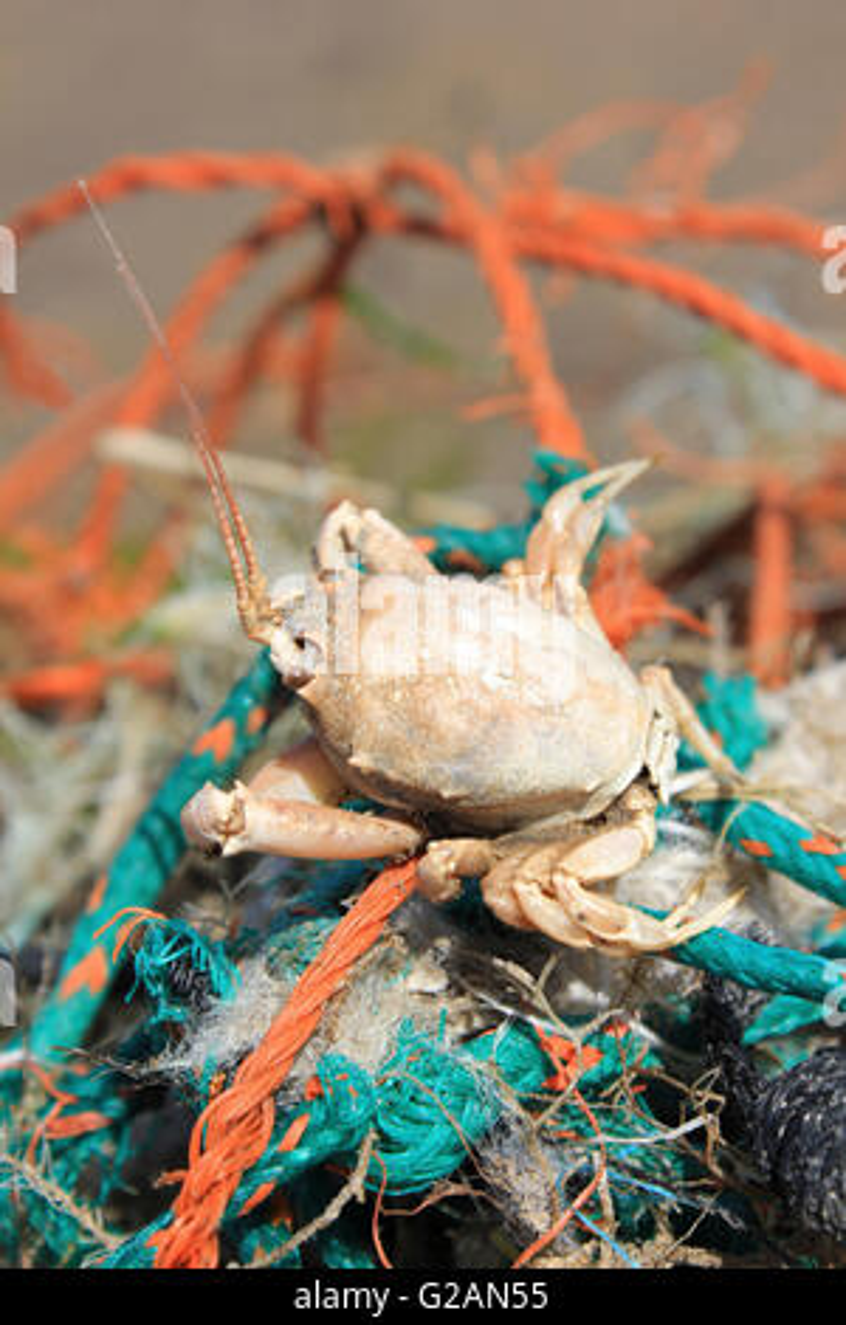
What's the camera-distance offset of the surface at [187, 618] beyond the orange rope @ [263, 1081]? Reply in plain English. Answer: Around 9.8 centimeters, I think.
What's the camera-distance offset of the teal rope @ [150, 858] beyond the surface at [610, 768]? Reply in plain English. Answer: Around 3.7 centimeters, I think.
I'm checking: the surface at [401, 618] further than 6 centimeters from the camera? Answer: Yep.
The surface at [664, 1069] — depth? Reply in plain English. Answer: I'd estimate 16.5 centimeters.
